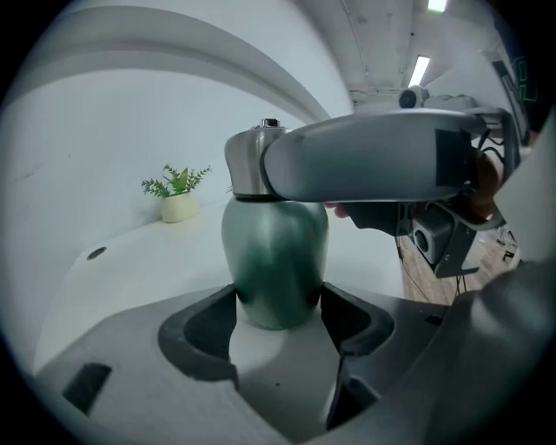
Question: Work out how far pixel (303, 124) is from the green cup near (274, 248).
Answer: ~1345mm

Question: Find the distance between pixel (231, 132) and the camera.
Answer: ~528mm

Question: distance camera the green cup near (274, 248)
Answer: ~60mm

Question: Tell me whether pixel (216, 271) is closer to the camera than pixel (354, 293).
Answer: no

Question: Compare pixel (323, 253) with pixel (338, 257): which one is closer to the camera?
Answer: pixel (323, 253)

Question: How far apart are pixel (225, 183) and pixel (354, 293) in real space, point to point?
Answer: ~613mm

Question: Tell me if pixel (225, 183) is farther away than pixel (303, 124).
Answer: no

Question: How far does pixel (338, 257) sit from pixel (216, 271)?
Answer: ~169mm

